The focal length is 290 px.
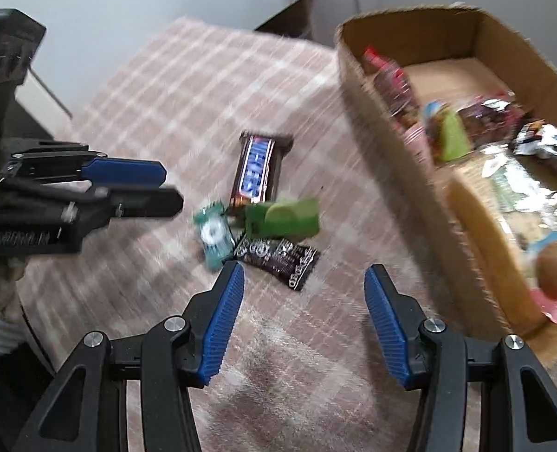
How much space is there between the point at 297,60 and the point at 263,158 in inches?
5.37

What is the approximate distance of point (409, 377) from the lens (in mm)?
63

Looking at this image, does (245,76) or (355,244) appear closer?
(355,244)

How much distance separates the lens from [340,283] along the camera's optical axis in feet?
0.57

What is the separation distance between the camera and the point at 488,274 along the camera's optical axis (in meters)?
0.14

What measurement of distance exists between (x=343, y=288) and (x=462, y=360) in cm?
11.3

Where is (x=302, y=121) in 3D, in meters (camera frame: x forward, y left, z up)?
(0.223, -0.019, 0.085)

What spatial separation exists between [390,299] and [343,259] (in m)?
0.09

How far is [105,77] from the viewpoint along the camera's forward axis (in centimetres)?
34.0

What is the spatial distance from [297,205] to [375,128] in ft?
0.25

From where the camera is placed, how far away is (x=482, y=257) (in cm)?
14.2

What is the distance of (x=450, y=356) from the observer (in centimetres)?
6.1

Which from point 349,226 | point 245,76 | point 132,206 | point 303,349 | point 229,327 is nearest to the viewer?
point 229,327

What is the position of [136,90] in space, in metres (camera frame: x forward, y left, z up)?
(0.298, 0.183, 0.163)

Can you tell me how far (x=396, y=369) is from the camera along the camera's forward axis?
0.234 feet

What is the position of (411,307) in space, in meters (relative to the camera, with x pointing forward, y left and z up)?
(0.086, -0.044, -0.028)

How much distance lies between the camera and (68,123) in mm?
318

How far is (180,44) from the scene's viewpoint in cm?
31.7

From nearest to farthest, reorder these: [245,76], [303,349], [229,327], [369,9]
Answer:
1. [229,327]
2. [303,349]
3. [245,76]
4. [369,9]

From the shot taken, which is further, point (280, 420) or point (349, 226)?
point (349, 226)

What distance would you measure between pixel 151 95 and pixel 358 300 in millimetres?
302

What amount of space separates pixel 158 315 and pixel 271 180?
0.13 metres

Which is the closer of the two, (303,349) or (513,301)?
(513,301)
